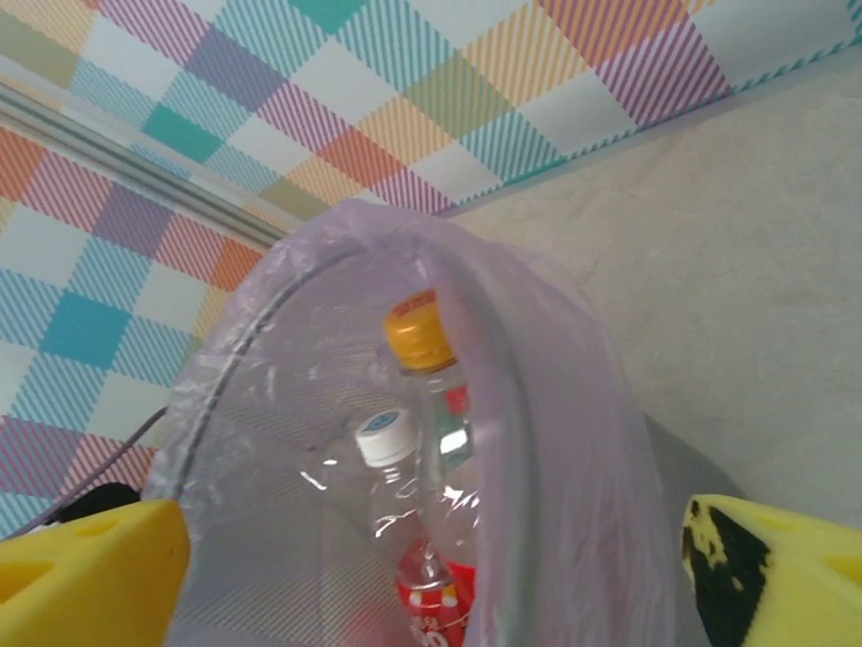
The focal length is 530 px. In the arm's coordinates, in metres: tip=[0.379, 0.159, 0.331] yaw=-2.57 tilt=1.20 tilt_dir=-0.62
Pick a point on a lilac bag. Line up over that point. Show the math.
Lilac bag: at (575, 551)
Going straight down, the gripper lands at: (851, 627)
Error right in the picture ≈ -0.008 m
Error up in the picture ≈ 0.004 m
Picture right, in the arm's axes = (cos(yaw), sin(yaw)) = (cos(-2.57), sin(-2.57)) = (-0.841, -0.541)
Picture up, in the arm's axes = (-sin(yaw), cos(yaw)) = (0.541, -0.841)
Move = error right × picture right + error up × picture up = -0.008 × (-0.841, -0.541) + 0.004 × (0.541, -0.841) = (0.009, 0.001) m
Target = tip + move = (0.379, 0.159) + (0.009, 0.001) = (0.388, 0.160) m
Distance to move = √(0.009² + 0.001²) = 0.009 m
Already lined up (within 0.02 m)? 0.009 < 0.02, so yes
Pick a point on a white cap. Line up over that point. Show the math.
White cap: at (387, 437)
Going straight down, the gripper lands at: (851, 627)
Error right in the picture ≈ -0.119 m
Error up in the picture ≈ 0.077 m
Picture right, in the arm's axes = (cos(yaw), sin(yaw)) = (cos(-2.57), sin(-2.57)) = (-0.841, -0.541)
Picture up, in the arm's axes = (-sin(yaw), cos(yaw)) = (0.541, -0.841)
Move = error right × picture right + error up × picture up = -0.119 × (-0.841, -0.541) + 0.077 × (0.541, -0.841) = (0.142, 0.000) m
Target = tip + move = (0.379, 0.159) + (0.142, 0.000) = (0.521, 0.159) m
Distance to move = √(0.142² + 0.000²) = 0.142 m
Already lined up (within 0.02 m)? 0.142 ≥ 0.02, so no
